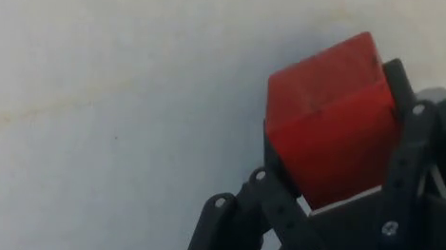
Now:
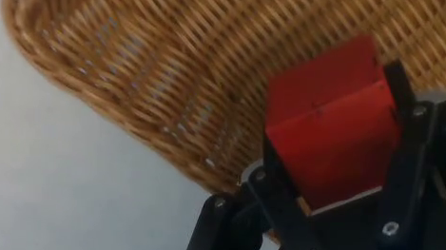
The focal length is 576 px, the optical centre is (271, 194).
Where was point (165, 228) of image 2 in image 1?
out of view
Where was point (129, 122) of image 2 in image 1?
out of view
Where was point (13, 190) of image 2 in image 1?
out of view
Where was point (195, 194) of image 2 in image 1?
out of view
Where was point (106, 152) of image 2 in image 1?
out of view
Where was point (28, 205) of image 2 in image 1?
out of view
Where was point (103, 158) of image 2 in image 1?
out of view
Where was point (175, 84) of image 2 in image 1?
out of view
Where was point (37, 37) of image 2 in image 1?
out of view
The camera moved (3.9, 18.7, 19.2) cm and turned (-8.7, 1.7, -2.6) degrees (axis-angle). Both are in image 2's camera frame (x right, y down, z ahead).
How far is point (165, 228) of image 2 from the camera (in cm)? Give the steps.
Same point in image 1: out of view, so can't triangulate
Depth ≈ 43.6 cm
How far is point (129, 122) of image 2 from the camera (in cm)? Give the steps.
Same point in image 1: out of view, so can't triangulate
Depth ≈ 29.2 cm
